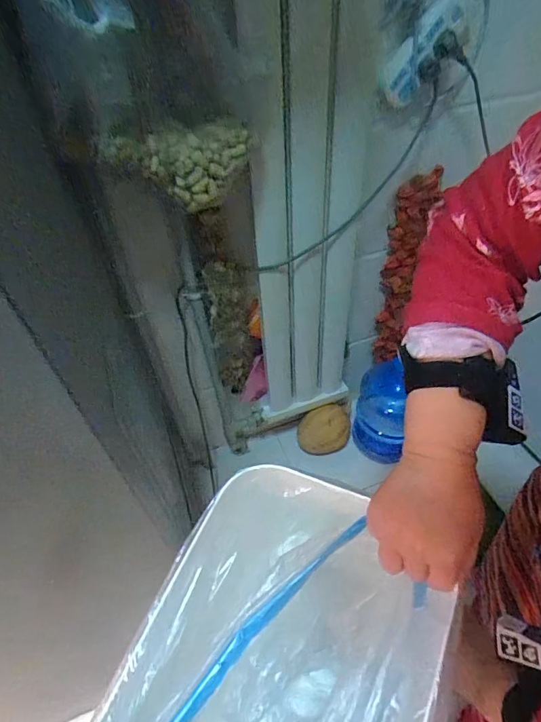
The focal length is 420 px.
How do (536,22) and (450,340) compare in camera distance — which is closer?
(450,340)

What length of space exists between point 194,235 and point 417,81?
492 millimetres

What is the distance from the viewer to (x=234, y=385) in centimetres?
115.6

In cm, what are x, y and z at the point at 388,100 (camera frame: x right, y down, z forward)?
(21.5, -47.3, 77.2)

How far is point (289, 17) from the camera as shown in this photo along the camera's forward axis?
2.020ft

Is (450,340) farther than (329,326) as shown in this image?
No

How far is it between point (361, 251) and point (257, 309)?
0.297m

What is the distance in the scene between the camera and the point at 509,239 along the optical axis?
29.6cm

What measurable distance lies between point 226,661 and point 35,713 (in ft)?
3.069

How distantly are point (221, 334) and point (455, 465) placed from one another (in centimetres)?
70.1

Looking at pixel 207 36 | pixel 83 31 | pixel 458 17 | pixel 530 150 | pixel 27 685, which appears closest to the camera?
pixel 530 150

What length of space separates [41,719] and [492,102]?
64.32 inches

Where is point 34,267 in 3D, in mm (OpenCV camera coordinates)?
(-429, -170, 771)

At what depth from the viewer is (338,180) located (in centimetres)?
81.8

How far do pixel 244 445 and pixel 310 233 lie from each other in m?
0.750

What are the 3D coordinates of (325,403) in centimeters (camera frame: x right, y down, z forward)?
(16.7, 12.8, 128.3)

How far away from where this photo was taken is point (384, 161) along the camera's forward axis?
32.99 inches

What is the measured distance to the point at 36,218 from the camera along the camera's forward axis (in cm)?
68.9

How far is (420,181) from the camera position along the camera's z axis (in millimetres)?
922

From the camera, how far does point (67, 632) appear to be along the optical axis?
103.1cm

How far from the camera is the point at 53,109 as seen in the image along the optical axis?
51.6 centimetres

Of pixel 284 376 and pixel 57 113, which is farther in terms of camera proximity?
pixel 284 376

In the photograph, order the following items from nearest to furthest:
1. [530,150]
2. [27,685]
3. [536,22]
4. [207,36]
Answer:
[530,150] → [207,36] → [536,22] → [27,685]
